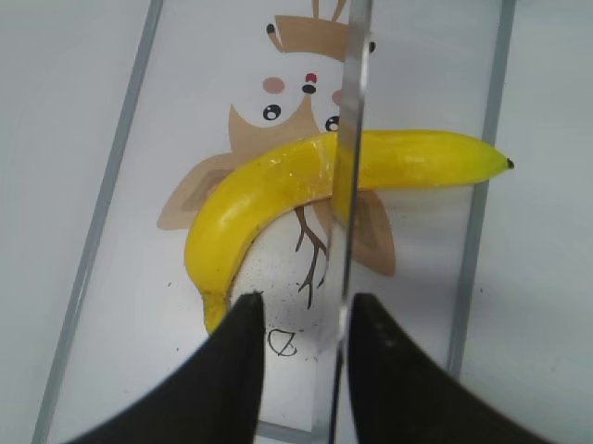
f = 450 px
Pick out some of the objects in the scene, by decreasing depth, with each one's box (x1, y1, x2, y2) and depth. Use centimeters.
- white cutting board: [50, 0, 499, 442], 25.9 cm
- yellow banana: [184, 130, 513, 333], 23.6 cm

